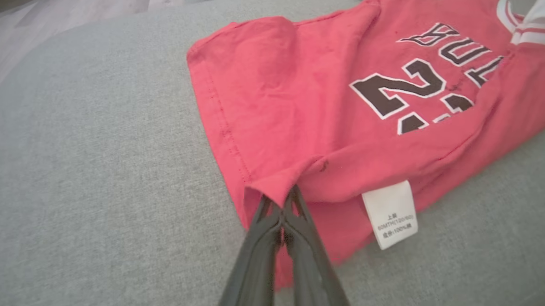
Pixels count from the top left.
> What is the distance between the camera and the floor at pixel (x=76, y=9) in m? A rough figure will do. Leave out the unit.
1.32
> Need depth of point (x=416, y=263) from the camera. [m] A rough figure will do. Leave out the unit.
0.12
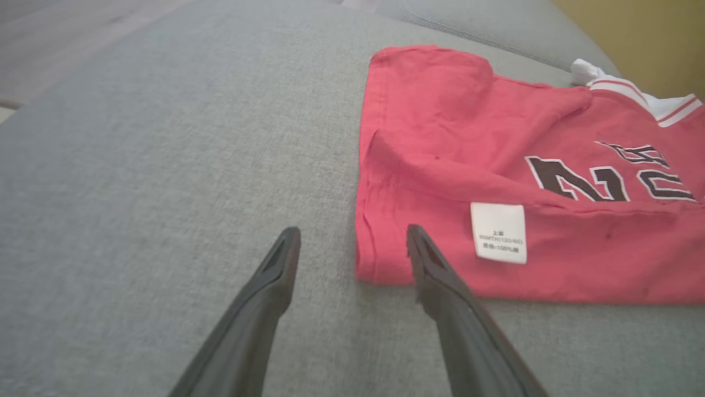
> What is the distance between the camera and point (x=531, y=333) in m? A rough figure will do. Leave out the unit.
0.14
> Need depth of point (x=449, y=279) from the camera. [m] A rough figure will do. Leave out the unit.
0.08
